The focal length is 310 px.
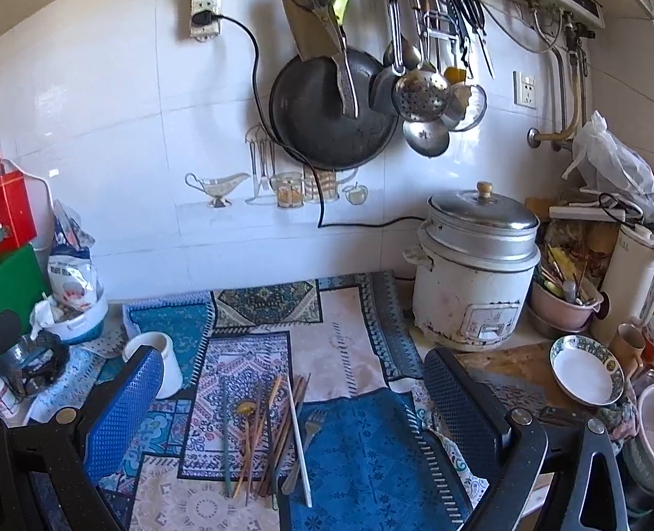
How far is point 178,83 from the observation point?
0.48 meters

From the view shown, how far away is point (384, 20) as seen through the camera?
0.47 meters

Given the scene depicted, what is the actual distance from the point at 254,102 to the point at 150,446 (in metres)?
0.63

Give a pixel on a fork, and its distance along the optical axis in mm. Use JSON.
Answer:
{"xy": [308, 439], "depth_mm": 405}

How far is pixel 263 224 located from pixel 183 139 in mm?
246

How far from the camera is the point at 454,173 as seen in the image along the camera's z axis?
64.4cm

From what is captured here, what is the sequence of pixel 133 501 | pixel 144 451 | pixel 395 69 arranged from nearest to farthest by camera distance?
pixel 133 501
pixel 144 451
pixel 395 69

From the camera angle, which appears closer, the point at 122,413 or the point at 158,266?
the point at 122,413

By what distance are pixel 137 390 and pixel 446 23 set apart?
641mm

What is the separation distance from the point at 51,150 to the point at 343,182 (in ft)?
2.25

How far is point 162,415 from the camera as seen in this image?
1.386ft

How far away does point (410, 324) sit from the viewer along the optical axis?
652mm

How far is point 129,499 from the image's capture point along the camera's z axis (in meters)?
0.27

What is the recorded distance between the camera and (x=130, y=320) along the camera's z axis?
618mm

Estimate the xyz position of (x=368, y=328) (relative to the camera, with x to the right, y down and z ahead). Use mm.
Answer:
(90, 135, 652)

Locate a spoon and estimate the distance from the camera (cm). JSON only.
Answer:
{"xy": [246, 407], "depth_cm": 45.5}

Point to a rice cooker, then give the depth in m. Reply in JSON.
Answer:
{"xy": [476, 278], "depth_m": 0.477}

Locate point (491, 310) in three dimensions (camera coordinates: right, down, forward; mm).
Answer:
(290, 79, 487)

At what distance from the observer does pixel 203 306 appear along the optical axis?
26.67 inches

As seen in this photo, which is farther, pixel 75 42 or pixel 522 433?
pixel 75 42
